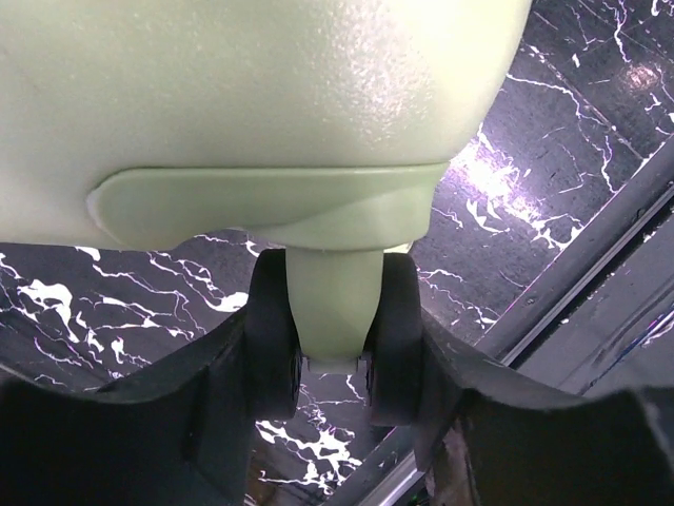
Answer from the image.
(1) So how far away from us is point 557,189 in this picture? Round it. Don't use digits.
Solution: Twelve inches
(2) Range to point 108,266? Round it. Don't use digits.
Solution: Twelve inches
(3) i need the depth for point 561,334
Round it. Don't use digits.
Solution: Thirteen inches
(4) Are the camera and point 63,152 separated by more than 1.9 inches? Yes or no?
Solution: Yes
